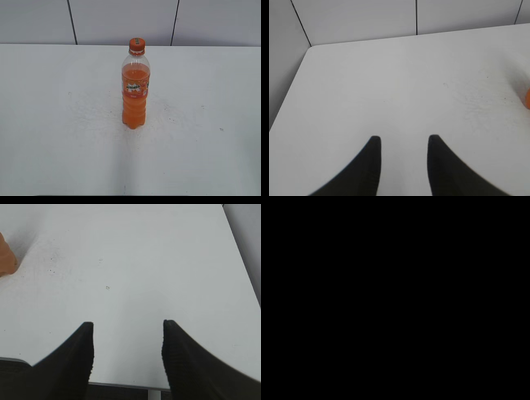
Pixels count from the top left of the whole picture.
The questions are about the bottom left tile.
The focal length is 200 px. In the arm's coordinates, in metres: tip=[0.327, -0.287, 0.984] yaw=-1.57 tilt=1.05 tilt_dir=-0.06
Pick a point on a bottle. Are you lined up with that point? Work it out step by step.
Bottle: at (6, 257)
Where the gripper would land, going straight down: (113, 398)
Gap right in the picture ≈ -0.222 m
Gap up in the picture ≈ 0.252 m
Picture right, in the arm's axes = (cos(yaw), sin(yaw)) = (cos(-1.57), sin(-1.57)) = (0.001, -1.000)
Picture up, in the arm's axes = (-sin(yaw), cos(yaw)) = (1.000, 0.001)
Move = gap right × picture right + gap up × picture up = -0.222 × (0.001, -1.000) + 0.252 × (1.000, 0.001) = (0.252, 0.222) m
Target = tip + move = (0.327, -0.287) + (0.252, 0.222) = (0.579, -0.065) m
Distance to move = √(0.252² + 0.222²) = 0.336 m
Lined up (within 0.02 m)? 0.336 ≥ 0.02, so no
